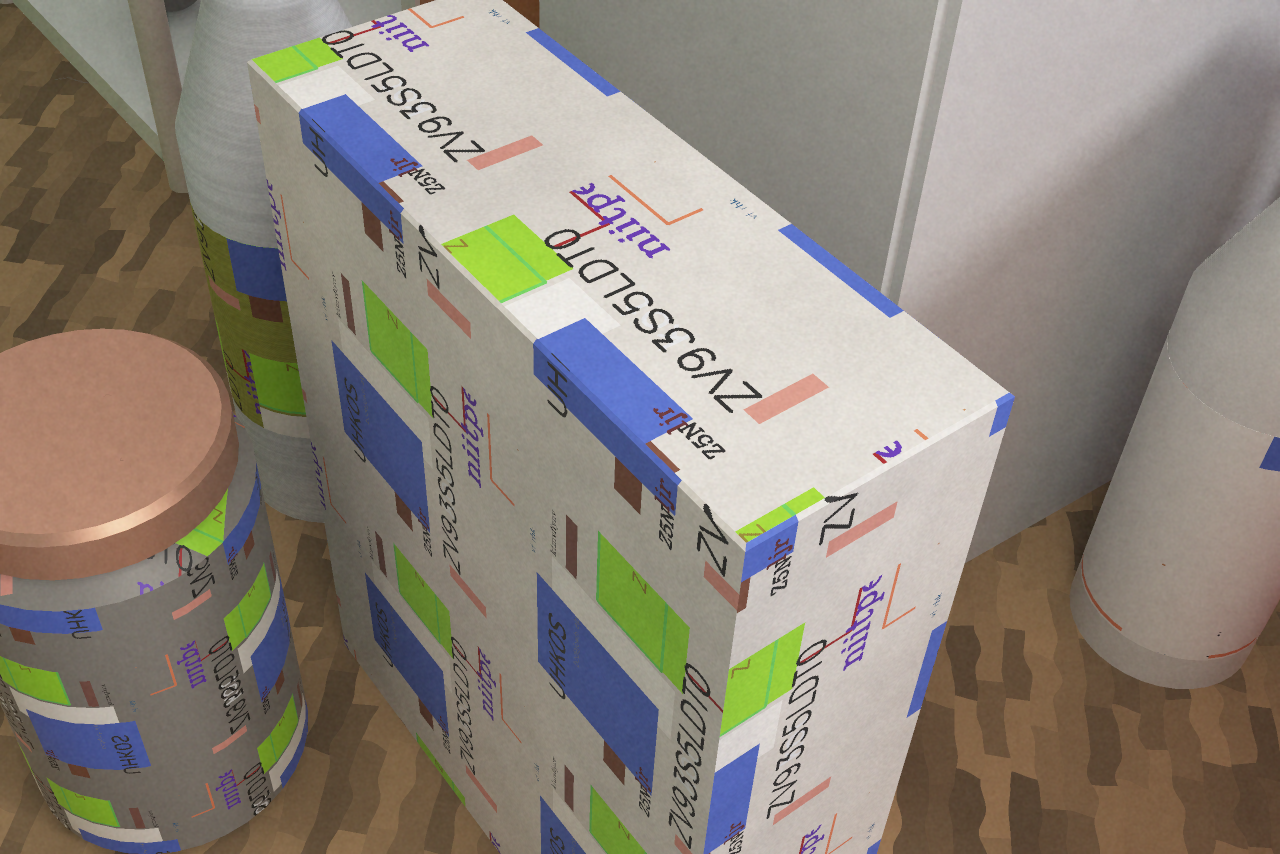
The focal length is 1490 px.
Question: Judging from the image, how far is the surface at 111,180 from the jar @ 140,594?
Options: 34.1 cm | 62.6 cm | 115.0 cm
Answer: 34.1 cm

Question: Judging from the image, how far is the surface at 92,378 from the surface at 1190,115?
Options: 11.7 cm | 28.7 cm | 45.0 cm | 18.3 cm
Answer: 28.7 cm

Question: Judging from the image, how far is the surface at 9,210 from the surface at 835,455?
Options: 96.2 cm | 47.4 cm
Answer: 47.4 cm

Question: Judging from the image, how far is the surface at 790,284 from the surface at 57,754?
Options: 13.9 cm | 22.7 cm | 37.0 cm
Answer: 22.7 cm

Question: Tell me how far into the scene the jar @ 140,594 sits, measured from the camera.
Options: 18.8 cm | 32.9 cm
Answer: 32.9 cm

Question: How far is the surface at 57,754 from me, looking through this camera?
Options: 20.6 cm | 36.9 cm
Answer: 36.9 cm

